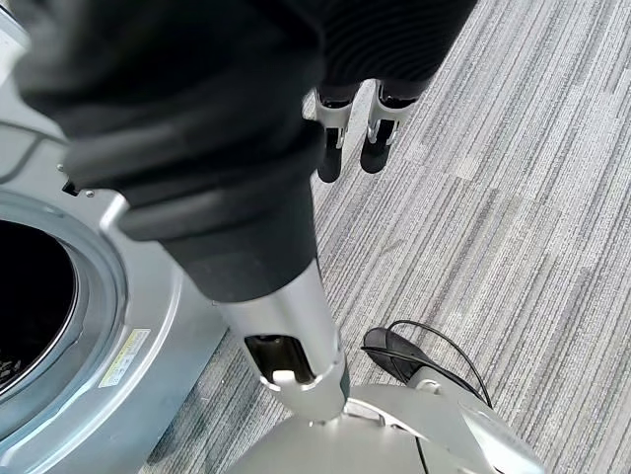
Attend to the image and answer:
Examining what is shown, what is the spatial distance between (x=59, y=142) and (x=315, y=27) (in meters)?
0.320

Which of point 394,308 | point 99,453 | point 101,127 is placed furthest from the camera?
point 394,308

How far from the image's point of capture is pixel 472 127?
65.0 centimetres

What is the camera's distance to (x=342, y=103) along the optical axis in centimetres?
15.3

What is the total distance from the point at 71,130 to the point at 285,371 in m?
0.071

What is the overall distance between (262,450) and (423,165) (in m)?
0.646

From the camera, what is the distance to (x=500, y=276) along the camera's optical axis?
1.882 feet

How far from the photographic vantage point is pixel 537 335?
539 millimetres

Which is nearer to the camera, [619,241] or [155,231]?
[155,231]

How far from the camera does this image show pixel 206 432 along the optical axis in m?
0.646

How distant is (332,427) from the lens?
0.146m

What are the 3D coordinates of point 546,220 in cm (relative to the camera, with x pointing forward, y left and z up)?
(57.7, -45.5, 5.7)

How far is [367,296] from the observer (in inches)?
24.60

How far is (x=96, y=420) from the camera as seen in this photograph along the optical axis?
444mm

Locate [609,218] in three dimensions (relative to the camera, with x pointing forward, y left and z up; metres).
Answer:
(0.552, -0.551, 0.059)

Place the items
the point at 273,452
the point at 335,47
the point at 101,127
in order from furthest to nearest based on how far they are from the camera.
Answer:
1. the point at 273,452
2. the point at 335,47
3. the point at 101,127

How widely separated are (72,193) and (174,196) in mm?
332

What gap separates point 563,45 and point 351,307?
0.700m

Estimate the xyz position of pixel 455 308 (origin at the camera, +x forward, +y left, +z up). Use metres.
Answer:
(0.580, -0.287, -0.105)

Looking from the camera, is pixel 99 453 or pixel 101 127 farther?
pixel 99 453

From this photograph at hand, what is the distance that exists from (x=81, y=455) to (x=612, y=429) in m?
0.806

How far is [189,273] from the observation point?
0.066 meters

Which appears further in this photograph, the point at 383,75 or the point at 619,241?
the point at 619,241
